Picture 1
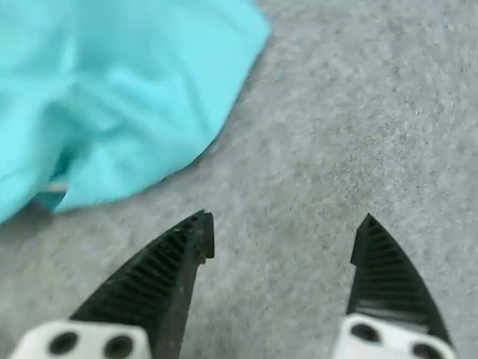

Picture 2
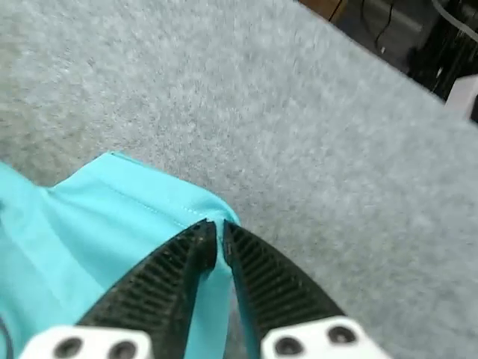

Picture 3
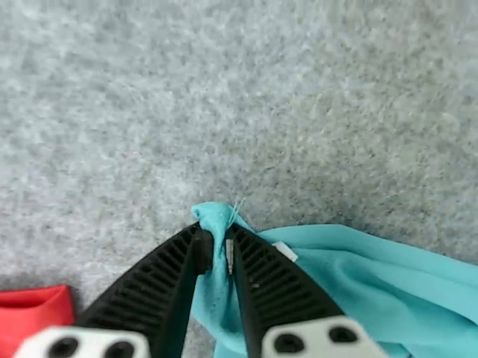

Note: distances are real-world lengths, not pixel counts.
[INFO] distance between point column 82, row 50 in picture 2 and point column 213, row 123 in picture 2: 11.8 cm.
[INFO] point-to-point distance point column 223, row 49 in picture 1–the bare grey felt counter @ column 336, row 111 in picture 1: 9.6 cm.
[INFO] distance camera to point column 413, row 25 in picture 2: 112.8 cm.
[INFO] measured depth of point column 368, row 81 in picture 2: 28.9 cm.
